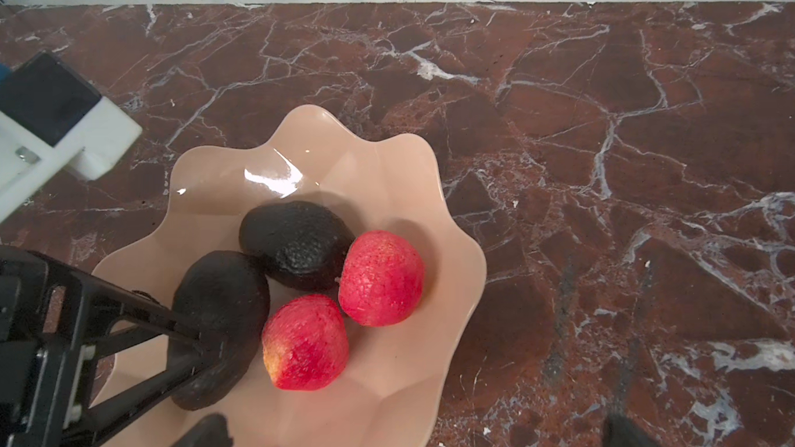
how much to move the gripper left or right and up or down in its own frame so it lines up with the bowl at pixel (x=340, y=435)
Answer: 2 in to the left and 5 in down.
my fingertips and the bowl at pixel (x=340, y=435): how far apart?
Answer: Roughly 6 in.
